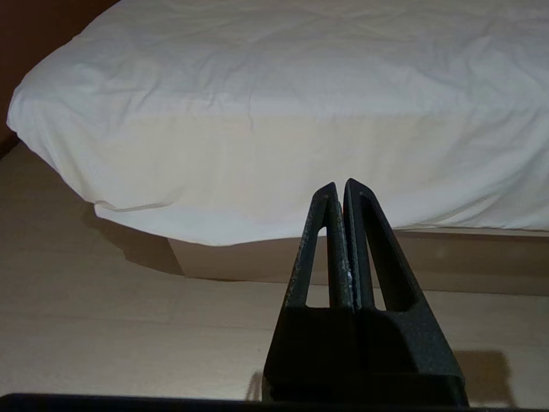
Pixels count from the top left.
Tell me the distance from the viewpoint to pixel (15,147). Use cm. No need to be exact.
~150 centimeters
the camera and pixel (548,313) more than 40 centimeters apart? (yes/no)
yes
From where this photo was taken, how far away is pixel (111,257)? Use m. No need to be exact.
~1.08 meters
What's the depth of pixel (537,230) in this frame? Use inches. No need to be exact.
~23 inches
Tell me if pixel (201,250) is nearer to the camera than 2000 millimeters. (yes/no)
yes
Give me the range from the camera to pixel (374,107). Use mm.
~522 millimeters
